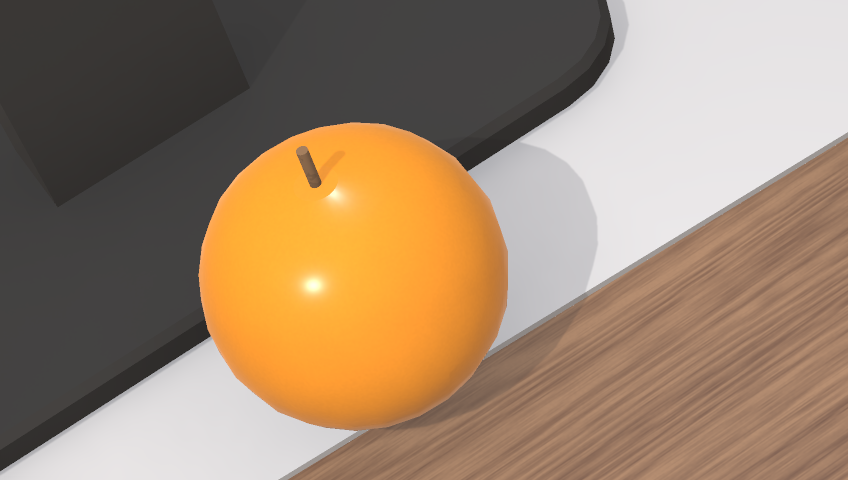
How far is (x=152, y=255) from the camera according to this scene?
54.0 cm

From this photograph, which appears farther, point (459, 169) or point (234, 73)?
point (234, 73)

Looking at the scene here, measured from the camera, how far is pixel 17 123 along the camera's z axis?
1.759 ft

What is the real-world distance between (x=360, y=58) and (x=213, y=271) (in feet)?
0.345

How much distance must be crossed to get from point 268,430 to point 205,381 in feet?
0.074

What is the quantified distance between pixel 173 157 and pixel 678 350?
0.447 ft

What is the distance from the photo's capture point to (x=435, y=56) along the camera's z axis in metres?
0.559

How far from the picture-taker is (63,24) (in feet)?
1.727

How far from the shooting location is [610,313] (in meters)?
0.511

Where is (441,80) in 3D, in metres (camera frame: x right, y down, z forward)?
(0.004, -0.038, 0.554)

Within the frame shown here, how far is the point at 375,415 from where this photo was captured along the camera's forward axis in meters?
0.478

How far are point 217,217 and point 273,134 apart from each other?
75 mm

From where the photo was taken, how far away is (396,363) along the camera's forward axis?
467mm

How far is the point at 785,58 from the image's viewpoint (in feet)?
1.789

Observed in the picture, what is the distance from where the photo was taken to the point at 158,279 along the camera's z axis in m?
0.534

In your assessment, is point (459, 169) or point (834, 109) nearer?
point (459, 169)

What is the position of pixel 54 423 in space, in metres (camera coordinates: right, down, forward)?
(-0.083, 0.041, 0.520)

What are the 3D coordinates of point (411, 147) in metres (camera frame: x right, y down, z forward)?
(-0.003, -0.019, 0.480)

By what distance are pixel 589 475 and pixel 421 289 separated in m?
0.057

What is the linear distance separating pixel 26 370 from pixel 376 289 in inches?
4.14
